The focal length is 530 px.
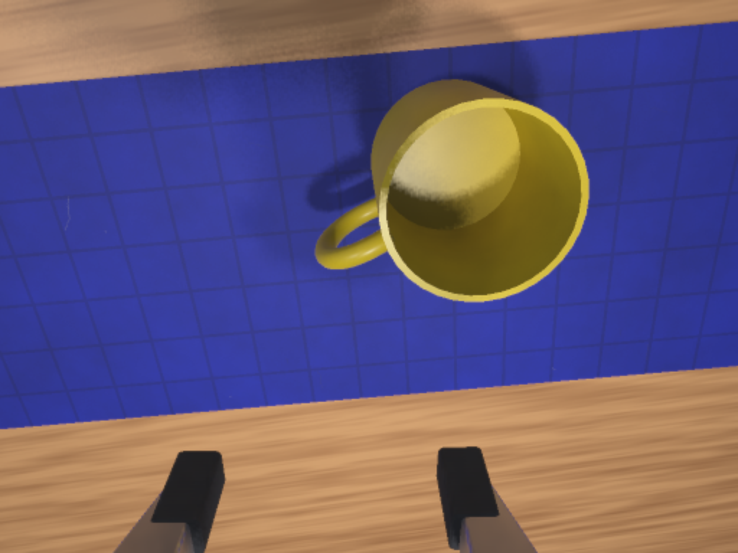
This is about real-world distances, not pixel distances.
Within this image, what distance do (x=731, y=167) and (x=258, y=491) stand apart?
1.220 feet

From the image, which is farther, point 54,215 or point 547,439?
point 547,439

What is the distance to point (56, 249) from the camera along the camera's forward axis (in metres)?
0.308

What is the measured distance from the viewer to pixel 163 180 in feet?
0.962

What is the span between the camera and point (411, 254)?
0.811ft

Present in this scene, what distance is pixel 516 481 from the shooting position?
0.397 m

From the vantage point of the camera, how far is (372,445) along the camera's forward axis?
37.8 cm

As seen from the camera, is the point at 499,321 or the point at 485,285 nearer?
the point at 485,285

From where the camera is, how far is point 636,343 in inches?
13.66

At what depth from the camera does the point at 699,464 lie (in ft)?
1.296

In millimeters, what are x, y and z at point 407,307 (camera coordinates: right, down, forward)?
(24, 19, 331)

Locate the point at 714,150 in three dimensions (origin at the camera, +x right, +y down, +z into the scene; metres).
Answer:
(0.191, -0.070, 0.296)

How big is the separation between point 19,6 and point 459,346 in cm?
29.9

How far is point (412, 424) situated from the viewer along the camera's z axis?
14.61 inches

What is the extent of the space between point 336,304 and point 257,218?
71mm

